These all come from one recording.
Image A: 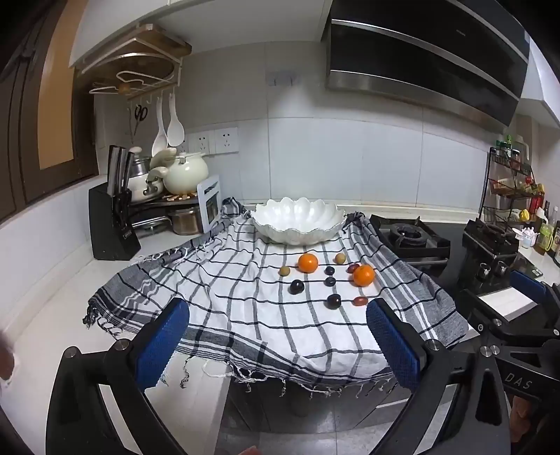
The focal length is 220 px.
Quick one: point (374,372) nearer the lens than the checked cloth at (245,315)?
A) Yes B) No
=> A)
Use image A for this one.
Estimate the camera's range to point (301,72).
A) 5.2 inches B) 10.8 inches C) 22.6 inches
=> C)
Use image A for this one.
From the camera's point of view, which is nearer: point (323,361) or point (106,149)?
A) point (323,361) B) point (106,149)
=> A)
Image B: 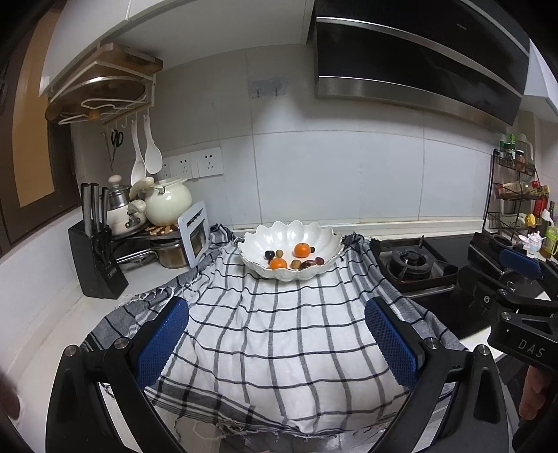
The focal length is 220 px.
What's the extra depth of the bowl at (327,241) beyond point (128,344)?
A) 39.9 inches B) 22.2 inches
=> B)
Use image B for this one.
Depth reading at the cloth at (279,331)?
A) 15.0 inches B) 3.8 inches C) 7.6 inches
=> A)
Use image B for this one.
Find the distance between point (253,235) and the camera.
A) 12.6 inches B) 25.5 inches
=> B)
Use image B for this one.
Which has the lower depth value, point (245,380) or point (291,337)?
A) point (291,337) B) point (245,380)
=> B)
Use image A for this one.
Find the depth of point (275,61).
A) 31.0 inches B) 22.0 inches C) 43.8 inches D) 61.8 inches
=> B)
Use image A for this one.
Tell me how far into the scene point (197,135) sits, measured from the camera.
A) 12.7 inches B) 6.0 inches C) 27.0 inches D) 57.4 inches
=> C)
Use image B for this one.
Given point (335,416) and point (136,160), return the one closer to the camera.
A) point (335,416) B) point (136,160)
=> A)
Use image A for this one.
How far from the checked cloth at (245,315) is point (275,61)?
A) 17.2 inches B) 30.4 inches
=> B)
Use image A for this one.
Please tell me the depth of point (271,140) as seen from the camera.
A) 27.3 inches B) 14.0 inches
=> A)
